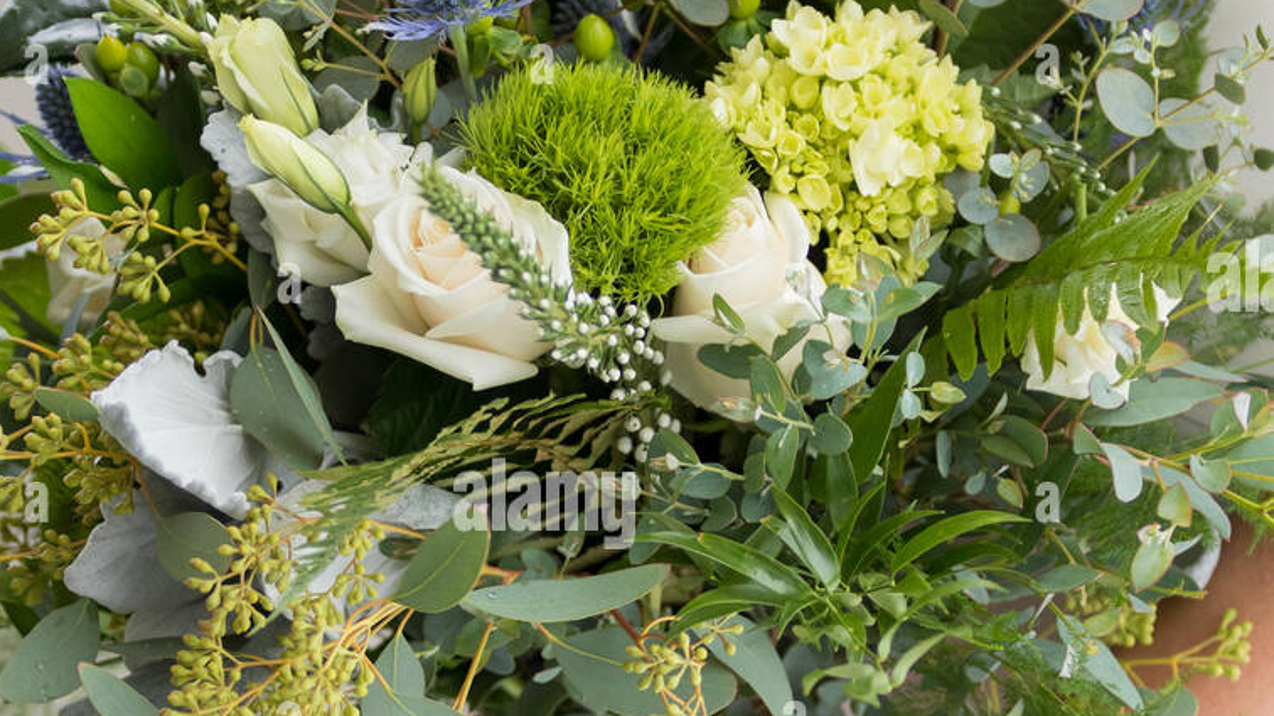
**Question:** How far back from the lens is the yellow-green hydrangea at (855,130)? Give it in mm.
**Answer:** 590 millimetres

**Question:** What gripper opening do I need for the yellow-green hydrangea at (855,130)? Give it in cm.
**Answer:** 8.8 centimetres

